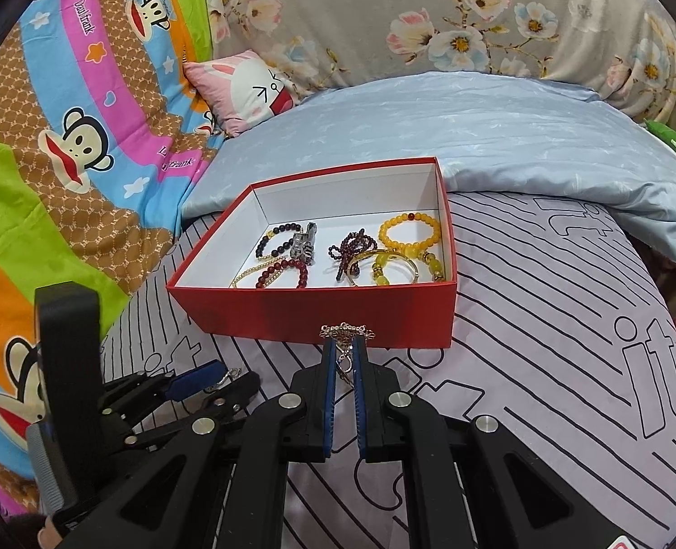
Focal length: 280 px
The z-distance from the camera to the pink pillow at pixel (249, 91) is 77.4 cm.
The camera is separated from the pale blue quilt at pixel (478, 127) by 39.5 cm.
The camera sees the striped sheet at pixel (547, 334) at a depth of 15.9 cm.
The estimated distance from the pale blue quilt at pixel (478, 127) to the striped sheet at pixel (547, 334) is 39.4 cm.
